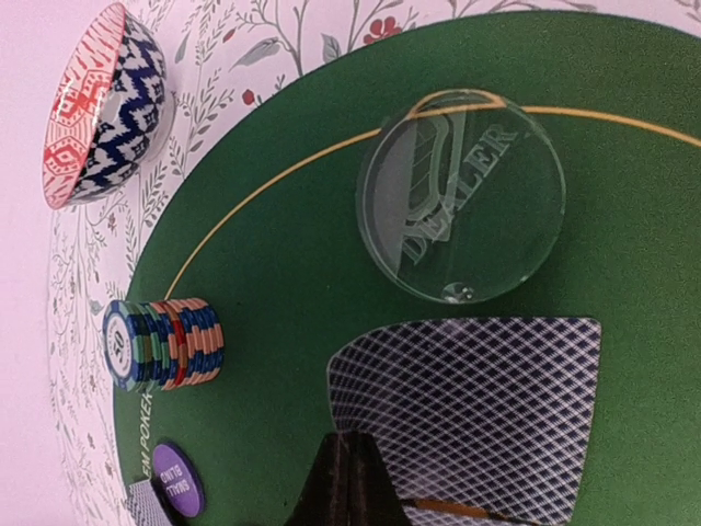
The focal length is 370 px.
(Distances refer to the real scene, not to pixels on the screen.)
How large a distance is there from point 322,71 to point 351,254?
0.072 m

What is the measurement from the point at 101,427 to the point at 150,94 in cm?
26.4

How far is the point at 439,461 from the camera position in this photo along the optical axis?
0.325 feet

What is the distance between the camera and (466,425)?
0.096 m

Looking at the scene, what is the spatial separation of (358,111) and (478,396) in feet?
0.325

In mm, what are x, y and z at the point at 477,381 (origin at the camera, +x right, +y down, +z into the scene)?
(36, 34, 96)

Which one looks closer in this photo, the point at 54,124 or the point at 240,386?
the point at 240,386

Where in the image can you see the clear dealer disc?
(461, 195)

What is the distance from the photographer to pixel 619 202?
3.15 inches

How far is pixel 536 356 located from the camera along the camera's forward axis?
89 millimetres

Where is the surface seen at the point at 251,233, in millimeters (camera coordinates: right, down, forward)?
(-39, -10, 147)

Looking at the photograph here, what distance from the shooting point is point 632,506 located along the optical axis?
0.070 meters

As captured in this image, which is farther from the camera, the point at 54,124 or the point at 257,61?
the point at 54,124

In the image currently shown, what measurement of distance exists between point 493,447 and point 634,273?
2.42 inches

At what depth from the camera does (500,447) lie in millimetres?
91

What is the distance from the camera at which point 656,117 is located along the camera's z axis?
0.073m

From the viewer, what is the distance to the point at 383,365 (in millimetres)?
111

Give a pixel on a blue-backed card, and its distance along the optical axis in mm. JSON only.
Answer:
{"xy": [471, 411], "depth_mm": 96}

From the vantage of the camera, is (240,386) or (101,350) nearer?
(240,386)
